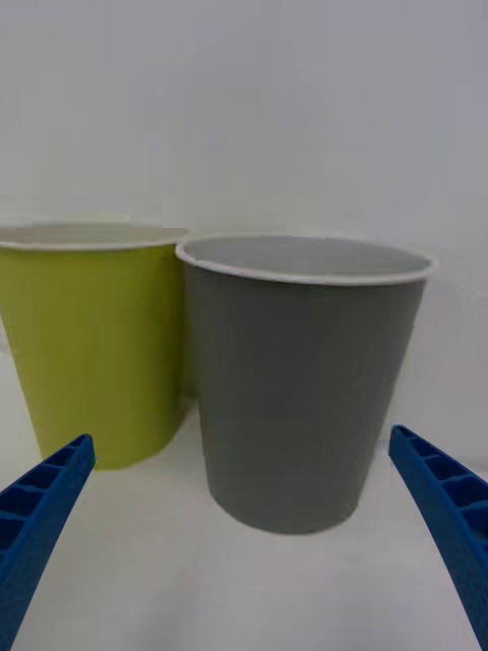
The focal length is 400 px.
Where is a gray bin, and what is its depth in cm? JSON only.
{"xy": [305, 387], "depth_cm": 27.3}
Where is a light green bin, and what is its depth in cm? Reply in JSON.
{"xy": [96, 346], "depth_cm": 34.1}
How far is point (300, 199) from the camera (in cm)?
40.1
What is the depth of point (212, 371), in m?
0.299
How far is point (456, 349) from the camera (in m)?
0.402
